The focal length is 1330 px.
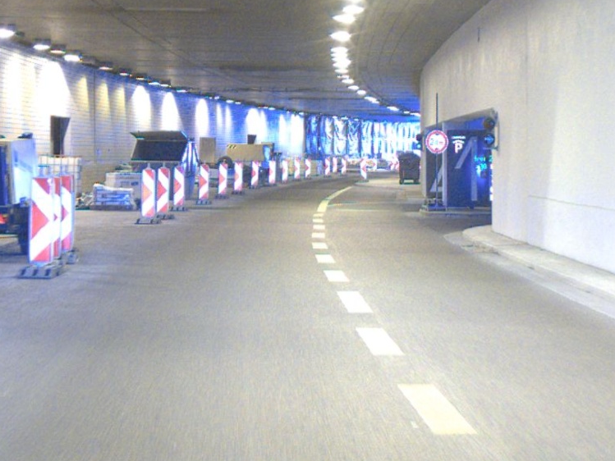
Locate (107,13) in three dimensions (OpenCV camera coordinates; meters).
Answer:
(-4.43, -4.56, 28.91)

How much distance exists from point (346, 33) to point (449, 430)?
24.6 m

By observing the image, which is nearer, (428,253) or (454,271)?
(454,271)

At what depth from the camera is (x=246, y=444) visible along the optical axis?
23.5ft

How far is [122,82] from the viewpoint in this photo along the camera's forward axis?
5186 centimetres

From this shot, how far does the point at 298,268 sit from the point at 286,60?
2572cm

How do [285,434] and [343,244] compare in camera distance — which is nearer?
[285,434]

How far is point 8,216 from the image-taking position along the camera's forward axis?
18.7 metres

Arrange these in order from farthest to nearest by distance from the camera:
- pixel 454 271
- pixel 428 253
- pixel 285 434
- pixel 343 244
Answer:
pixel 343 244 → pixel 428 253 → pixel 454 271 → pixel 285 434

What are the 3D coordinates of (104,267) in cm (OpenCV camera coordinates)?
(-276, 47, 1803)

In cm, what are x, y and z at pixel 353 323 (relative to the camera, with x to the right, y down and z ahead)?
(42, 81, 1232)

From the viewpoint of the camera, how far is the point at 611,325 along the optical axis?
12328 millimetres

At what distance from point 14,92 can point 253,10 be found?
10322mm

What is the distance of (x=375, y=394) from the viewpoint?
8.63m

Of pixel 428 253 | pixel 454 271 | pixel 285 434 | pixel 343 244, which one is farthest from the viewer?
pixel 343 244

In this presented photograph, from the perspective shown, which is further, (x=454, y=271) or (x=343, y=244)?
(x=343, y=244)

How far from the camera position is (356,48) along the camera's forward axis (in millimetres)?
37395

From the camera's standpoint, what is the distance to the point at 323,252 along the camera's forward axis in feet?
68.7

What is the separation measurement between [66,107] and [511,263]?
25.8 meters

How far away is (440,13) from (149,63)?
19.4 m

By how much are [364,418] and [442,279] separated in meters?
8.98

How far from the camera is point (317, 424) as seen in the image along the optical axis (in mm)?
7691

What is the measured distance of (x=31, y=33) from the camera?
33820mm
